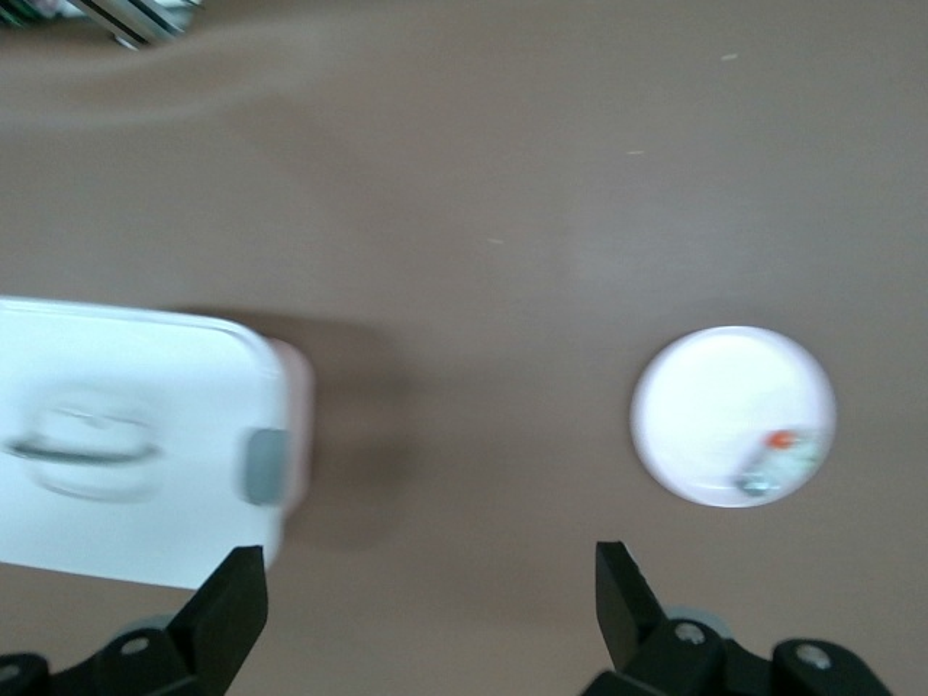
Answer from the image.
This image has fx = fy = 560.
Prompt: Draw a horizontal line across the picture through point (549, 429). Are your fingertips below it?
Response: Yes

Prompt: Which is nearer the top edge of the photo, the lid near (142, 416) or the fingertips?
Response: The lid near (142, 416)

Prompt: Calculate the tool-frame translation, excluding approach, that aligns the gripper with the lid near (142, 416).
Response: Left 26.6 centimetres and down 3.5 centimetres

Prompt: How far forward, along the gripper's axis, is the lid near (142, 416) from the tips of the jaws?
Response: Around 31.8 centimetres

